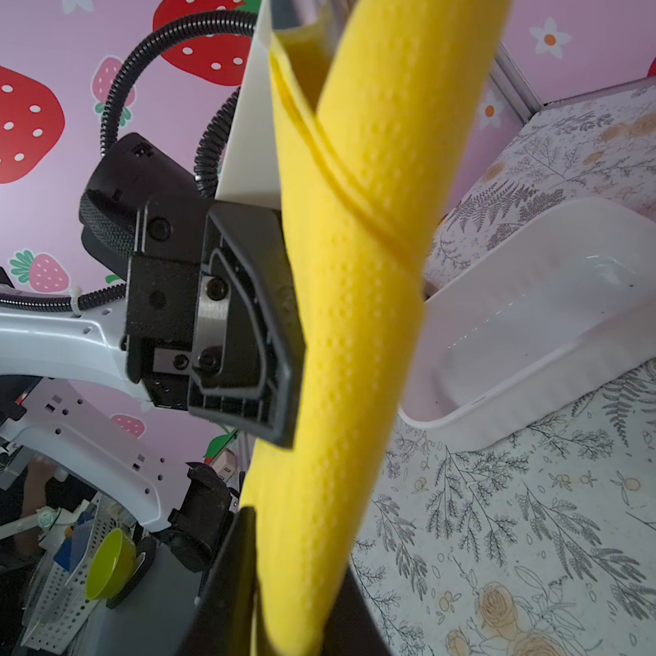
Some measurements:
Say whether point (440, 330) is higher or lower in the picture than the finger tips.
In the picture, point (440, 330) appears higher than the finger tips.
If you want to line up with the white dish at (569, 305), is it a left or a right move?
The side of the gripper that the white dish at (569, 305) is on is the right.
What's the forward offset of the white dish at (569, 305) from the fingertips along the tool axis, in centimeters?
The forward distance from the fingertips along the tool axis to the white dish at (569, 305) is 28.1 cm.
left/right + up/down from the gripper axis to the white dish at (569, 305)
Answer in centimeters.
To center the white dish at (569, 305) on the tool axis, the gripper moves 28.8 cm to the right and 8.4 cm down.
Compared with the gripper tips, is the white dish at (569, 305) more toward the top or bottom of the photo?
The white dish at (569, 305) is nearer the top of the photo than the gripper tips.
